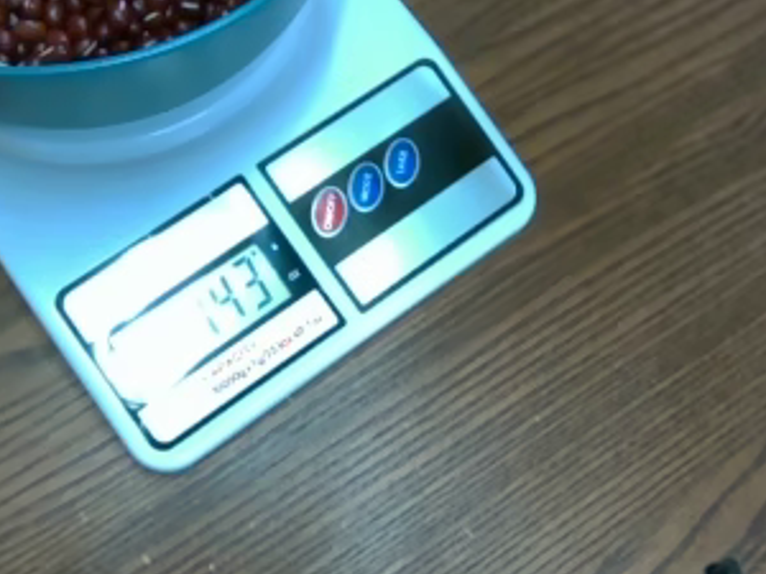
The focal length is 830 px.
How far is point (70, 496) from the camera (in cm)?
24.8
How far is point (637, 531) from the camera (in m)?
0.258
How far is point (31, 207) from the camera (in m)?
0.244
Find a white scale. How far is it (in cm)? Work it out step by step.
Position in the image: (225, 233)
Endpoints: (18, 284), (412, 15)
Size in pixels = √((412 − 18)² + (284 − 15)²) = 477 px
Physical size ≈ 15.0 cm
Depth = focal length × physical size ÷ size in pixels = 830 × 15.0 ÷ 477 = 26.1 cm
